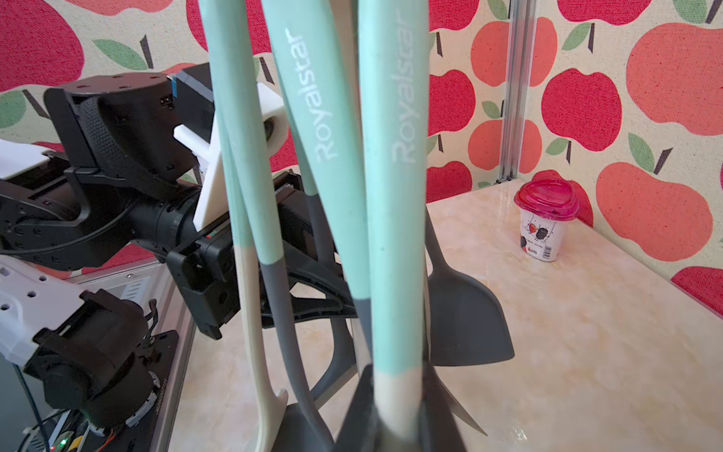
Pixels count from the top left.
What's the camera depth reading for the point at (458, 148) (cm)? 75.2
How far does the point at (710, 317) lie from the point of view of this shot (cm)? 40.0
Tell me how far into the scene the point at (703, 263) sits, measured from the camera. Measure in cm. 42.7
Estimate the distance that separates the point at (273, 256) and the point at (645, 426). Measure in cm. 42.9
So how far is the point at (703, 263) from the point at (458, 148) (cm)? 47.7
Less than 80 centimetres between the lens and the point at (19, 45)? Reply YES or NO. YES.
